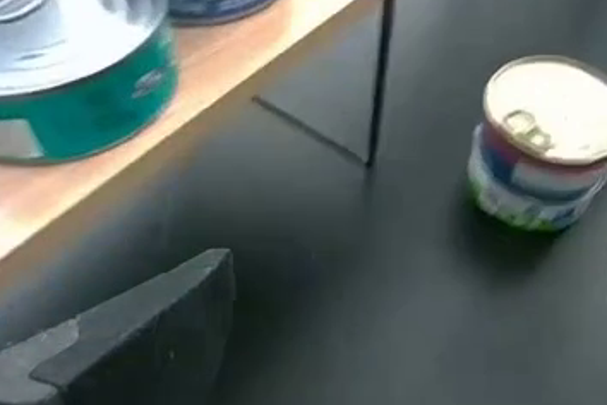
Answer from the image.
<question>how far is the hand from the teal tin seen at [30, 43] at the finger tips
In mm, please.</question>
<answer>About 151 millimetres</answer>
